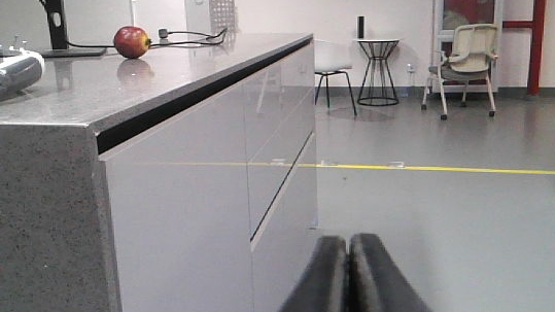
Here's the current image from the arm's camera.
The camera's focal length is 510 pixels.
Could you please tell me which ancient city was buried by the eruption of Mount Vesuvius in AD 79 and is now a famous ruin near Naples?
Pompeii

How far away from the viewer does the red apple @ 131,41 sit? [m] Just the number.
1.191

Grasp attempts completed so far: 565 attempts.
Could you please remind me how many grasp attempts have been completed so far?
So far, 565 grasp attempts have been completed.

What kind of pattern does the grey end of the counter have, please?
Fine speckles, like granite

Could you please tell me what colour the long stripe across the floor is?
Yellow

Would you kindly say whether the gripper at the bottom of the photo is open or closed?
The gripper looks closed, or very nearly so.

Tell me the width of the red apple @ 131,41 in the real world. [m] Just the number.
0.079

